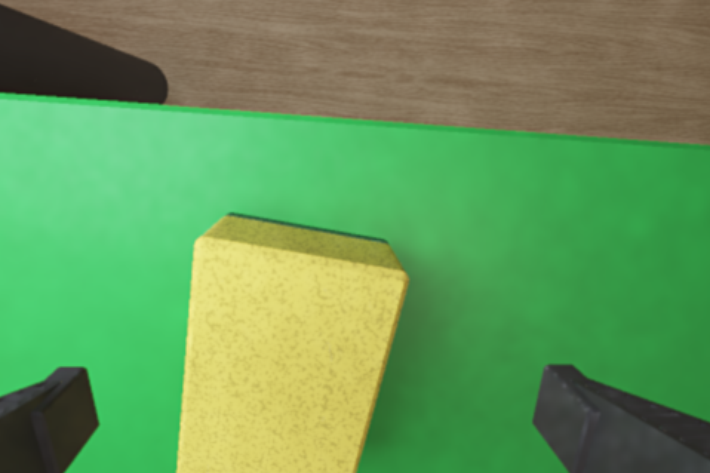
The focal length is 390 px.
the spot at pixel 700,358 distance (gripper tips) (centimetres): 18.8
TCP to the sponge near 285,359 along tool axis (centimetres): 3.3
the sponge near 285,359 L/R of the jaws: left
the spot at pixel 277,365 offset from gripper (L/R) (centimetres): left: 1.3
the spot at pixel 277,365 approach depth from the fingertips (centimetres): 3.3
